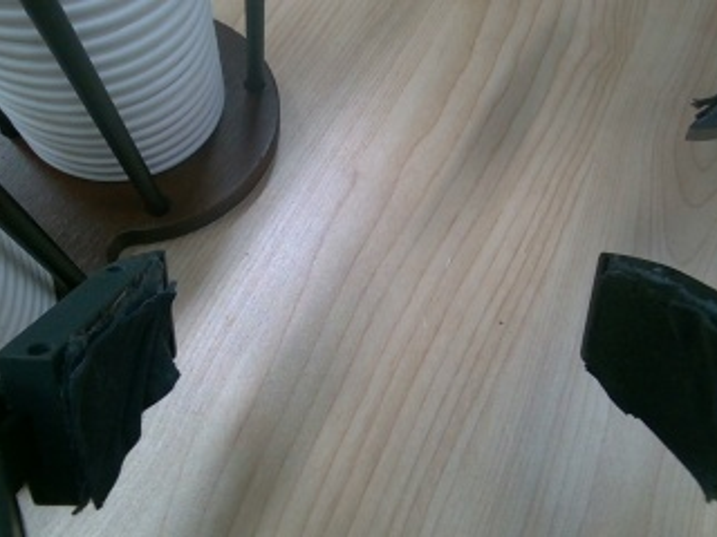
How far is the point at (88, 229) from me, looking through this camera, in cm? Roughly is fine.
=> 16 centimetres
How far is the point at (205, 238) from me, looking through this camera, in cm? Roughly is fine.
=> 17 centimetres
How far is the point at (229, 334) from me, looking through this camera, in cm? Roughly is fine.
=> 16 centimetres
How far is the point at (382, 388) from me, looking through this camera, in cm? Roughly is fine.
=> 16 centimetres
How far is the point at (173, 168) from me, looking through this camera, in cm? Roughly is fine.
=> 17 centimetres
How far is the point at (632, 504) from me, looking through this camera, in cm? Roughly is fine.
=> 16 centimetres
